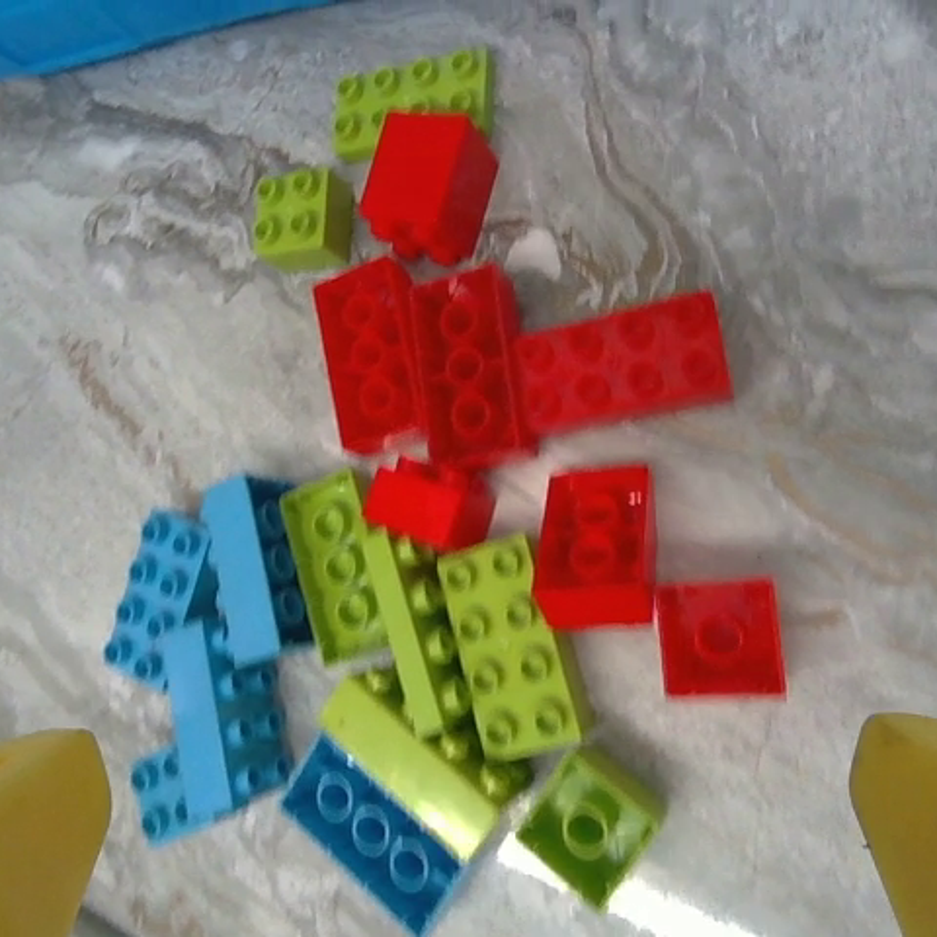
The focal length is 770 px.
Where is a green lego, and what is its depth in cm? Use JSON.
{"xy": [596, 818], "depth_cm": 21.8}
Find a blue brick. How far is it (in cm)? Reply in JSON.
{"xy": [248, 555], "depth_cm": 26.0}
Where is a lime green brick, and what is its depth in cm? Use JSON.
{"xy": [449, 82], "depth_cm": 28.0}
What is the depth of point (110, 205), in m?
0.352
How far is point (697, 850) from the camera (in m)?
0.224
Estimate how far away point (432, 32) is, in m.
0.298
